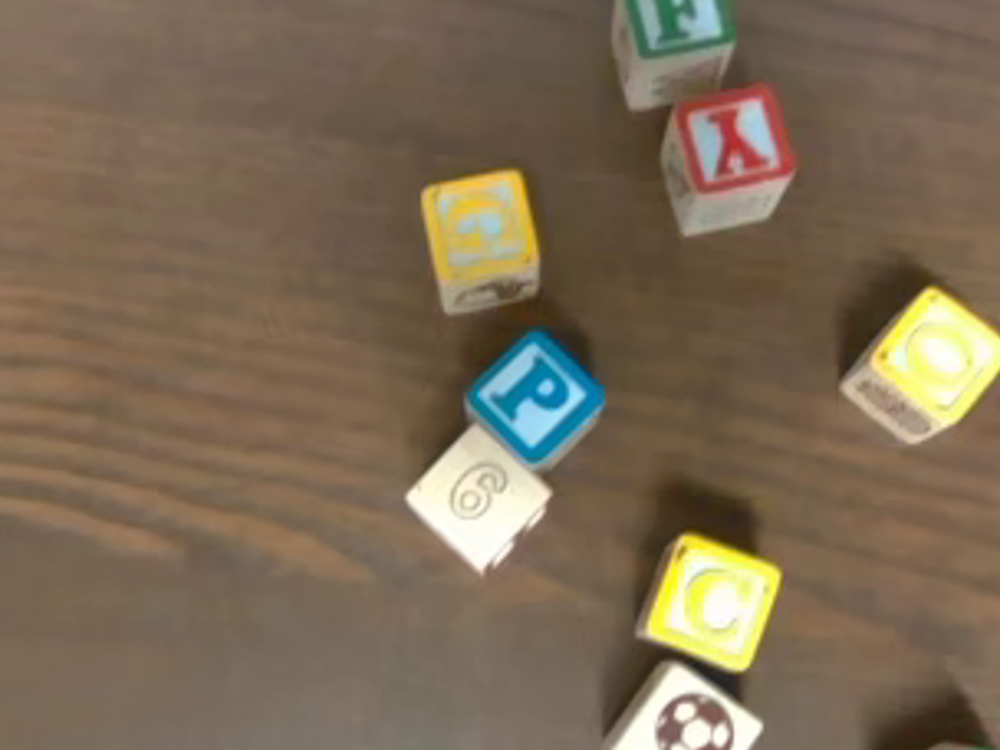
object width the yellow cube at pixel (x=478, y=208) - 1.2 inches
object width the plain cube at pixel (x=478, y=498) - 1.2 inches
